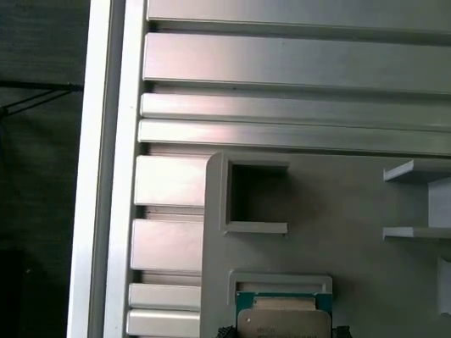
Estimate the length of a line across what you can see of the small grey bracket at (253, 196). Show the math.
Physical span ~ 3.8 cm
Endpoints: (253, 232), (255, 155)
Apparent span = sqrt((255 - 253)**2 + (232 - 155)**2) = 77 px
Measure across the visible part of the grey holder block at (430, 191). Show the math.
Physical span ~ 3.6 cm
Endpoints: (430, 165), (430, 237)
Apparent span = 237 - 165 = 72 px
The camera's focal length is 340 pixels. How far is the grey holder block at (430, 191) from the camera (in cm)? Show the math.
Depth = focal length * physical span / apparent span = 340 * 3.6 / 72 = 17.0 cm
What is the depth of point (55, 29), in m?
1.094
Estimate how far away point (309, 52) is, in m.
0.213
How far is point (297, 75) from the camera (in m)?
0.212
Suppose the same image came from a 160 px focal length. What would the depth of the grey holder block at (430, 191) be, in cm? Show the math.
Depth = focal length * physical span / apparent span = 160 * 3.6 / 72 = 8.0 cm
